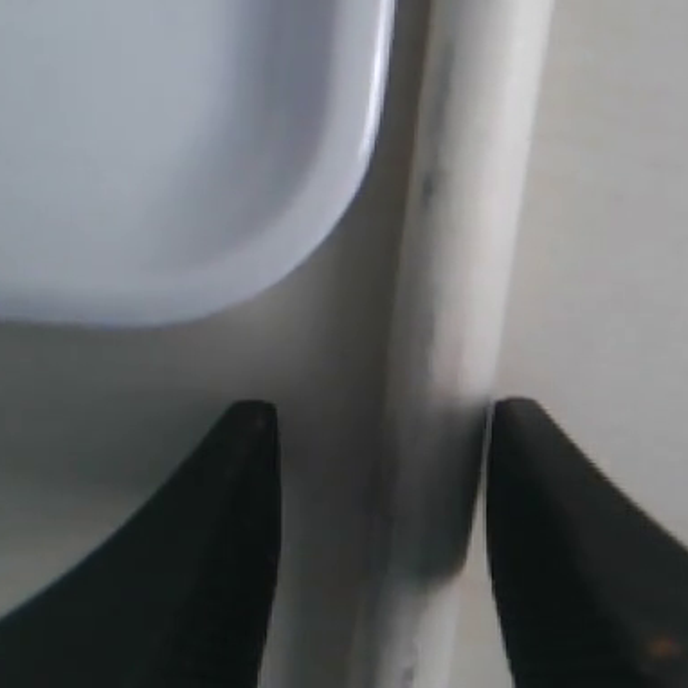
- From fingertips to the white tray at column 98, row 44, what's the distance?
- Around 0.067 metres to the white tray.
